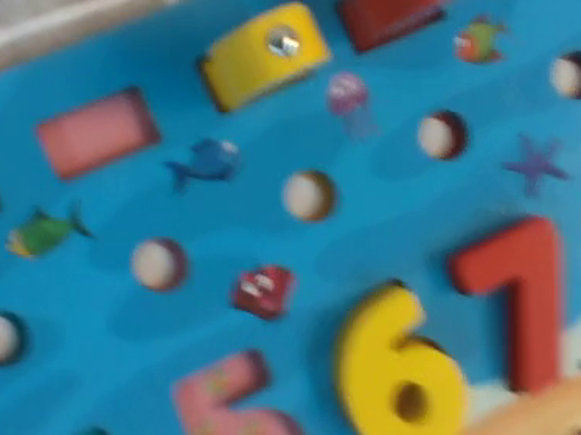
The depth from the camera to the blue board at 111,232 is 0.220 m.
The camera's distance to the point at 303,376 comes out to 0.227 m.
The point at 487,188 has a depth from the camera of 0.234 m.
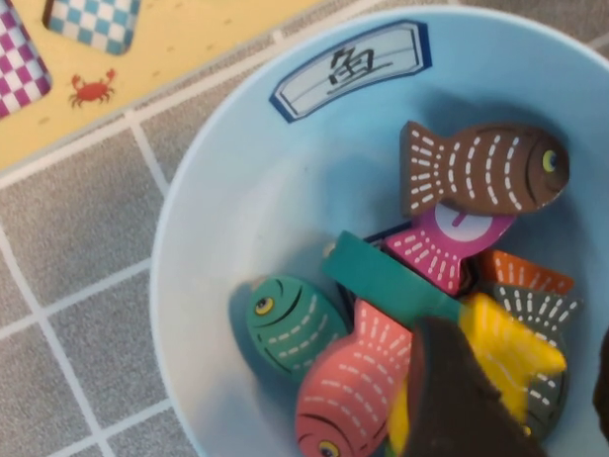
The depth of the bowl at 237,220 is 0.161 m.
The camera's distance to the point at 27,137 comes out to 0.169 m.
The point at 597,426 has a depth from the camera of 0.143 m.
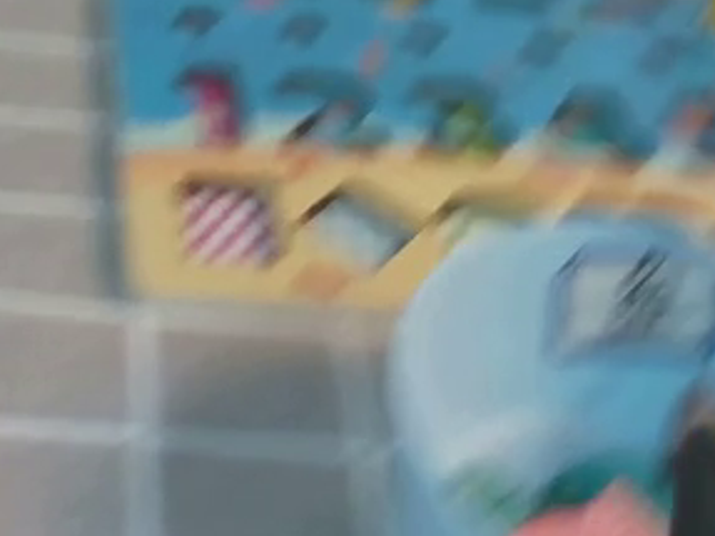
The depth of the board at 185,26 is 0.442 m.
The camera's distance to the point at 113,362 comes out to 0.328 m.
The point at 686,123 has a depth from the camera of 0.455 m.
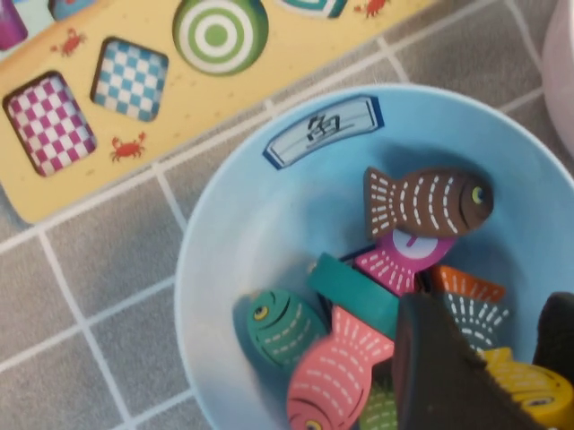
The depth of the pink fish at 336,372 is 0.166 m.
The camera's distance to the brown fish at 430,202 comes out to 0.171 m.
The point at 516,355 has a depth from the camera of 0.178 m.
